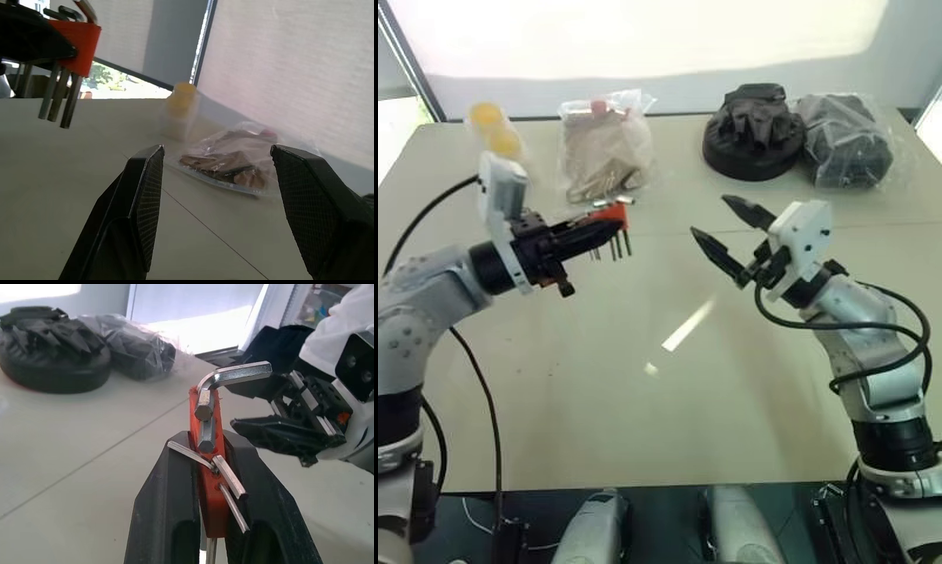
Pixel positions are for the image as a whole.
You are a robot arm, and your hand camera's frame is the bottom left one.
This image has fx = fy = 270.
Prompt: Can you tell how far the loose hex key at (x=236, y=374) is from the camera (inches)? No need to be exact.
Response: Approximately 3 in.

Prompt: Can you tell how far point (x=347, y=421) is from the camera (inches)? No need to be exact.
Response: Approximately 8 in.

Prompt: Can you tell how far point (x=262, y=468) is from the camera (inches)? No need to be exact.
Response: Approximately 3 in.

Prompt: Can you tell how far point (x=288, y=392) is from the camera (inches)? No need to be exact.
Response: Approximately 9 in.

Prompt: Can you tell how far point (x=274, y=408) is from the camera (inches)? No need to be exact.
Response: Approximately 10 in.

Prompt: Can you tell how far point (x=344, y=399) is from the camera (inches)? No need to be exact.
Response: Approximately 9 in.

